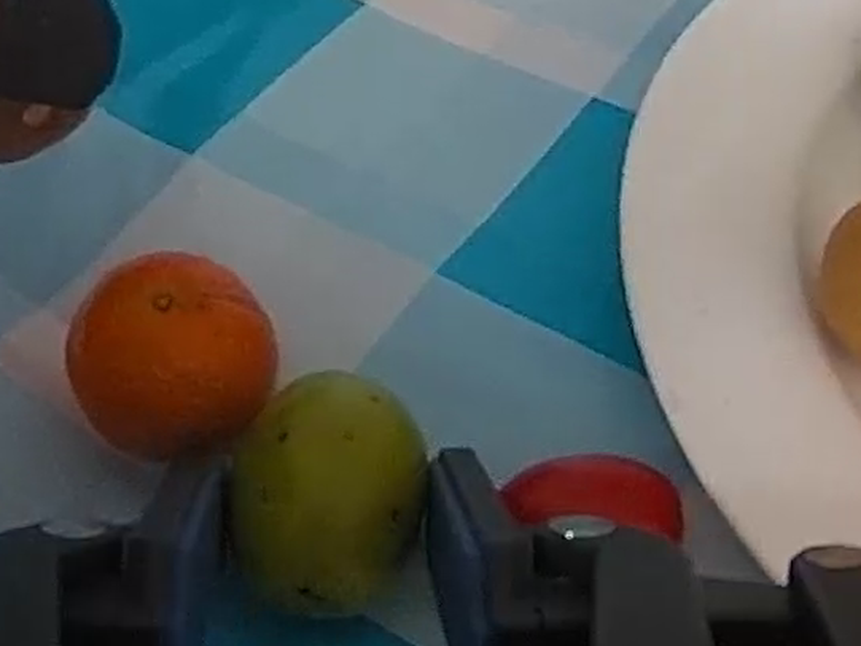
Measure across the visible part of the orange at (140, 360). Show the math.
Actual span ≈ 3.3 cm
Edges: (69, 380), (273, 325)
Apparent span = √((273 − 69)² + (380 − 325)²) = 211 px
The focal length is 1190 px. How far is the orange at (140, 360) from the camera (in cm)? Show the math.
Distance = focal length × actual span / apparent span = 1190 × 3.3 / 211 = 18.6 cm
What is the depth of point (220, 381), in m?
0.17
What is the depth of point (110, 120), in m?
0.24
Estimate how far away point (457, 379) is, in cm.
18.9
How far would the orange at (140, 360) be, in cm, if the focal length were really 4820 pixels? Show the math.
Distance = focal length × actual span / apparent span = 4820 × 3.3 / 211 = 75.4 cm
